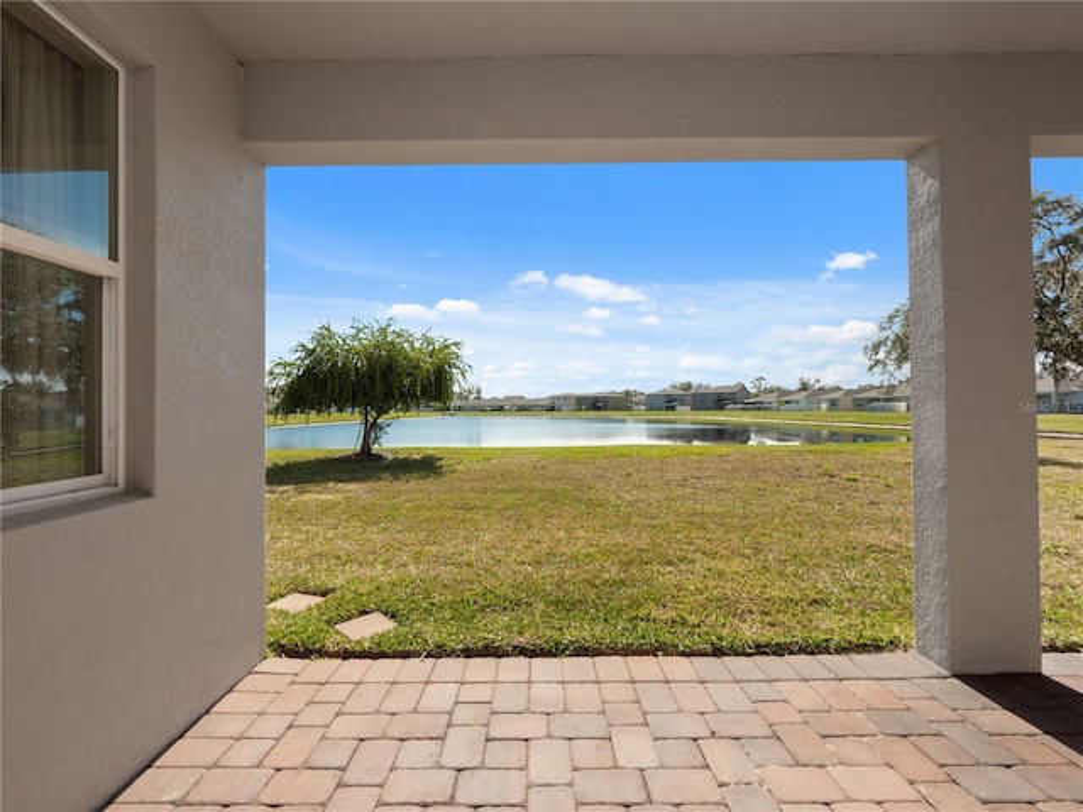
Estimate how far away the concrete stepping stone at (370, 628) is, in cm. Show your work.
Edges: (341, 635), (390, 618)
Actual size ~ 30.7 cm
Size in pixels = sqrt((390 - 341)**2 + (635 - 618)**2) = 52 px
Focal length ~ 490 px
Distance = focal length * actual size / size in pixels = 490 * 30.7 / 52 = 289.3 cm
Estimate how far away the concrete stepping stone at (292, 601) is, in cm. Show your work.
Edges: (269, 608), (322, 596)
Actual size ~ 35.6 cm
Size in pixels = sqrt((322 - 269)**2 + (608 - 596)**2) = 54 px
Distance = focal length * actual size / size in pixels = 490 * 35.6 / 54 = 323.0 cm
